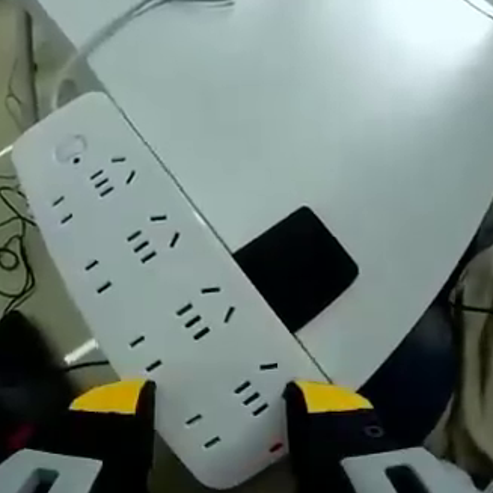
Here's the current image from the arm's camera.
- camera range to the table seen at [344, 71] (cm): 23.6
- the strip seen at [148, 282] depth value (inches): 5.4
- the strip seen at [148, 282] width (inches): 2.8
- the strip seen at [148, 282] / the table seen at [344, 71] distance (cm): 24.2
